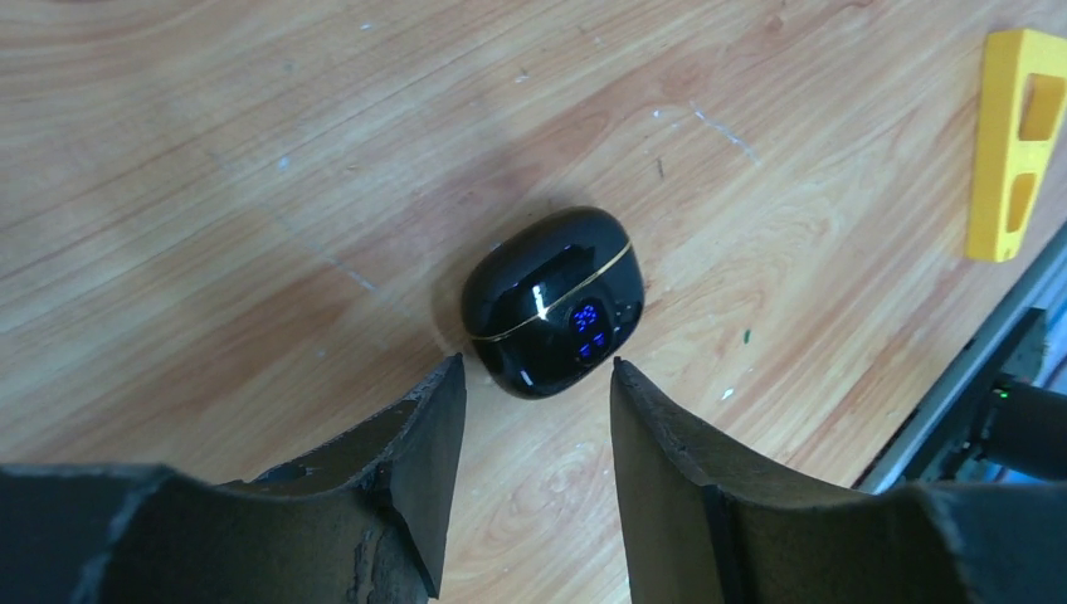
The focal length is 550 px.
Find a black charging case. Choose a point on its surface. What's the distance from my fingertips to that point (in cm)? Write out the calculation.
Where the fingertips would meet: at (538, 370), depth ≈ 14.9 cm
Black charging case: at (554, 290), depth ≈ 13.8 cm
Ahead = object depth − fingertip depth = 13.8 − 14.9 = -1.1 cm
Right of the fingertips ≈ 0.4 cm
Down from the fingertips ≈ -2.2 cm
Distance = √(ahead² + right² + down²) = √((-1.1)² + 0.4² + (-2.2)²) = 2.5 cm
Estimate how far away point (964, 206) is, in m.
0.316
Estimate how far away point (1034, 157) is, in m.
0.316
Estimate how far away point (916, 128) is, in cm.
26.4
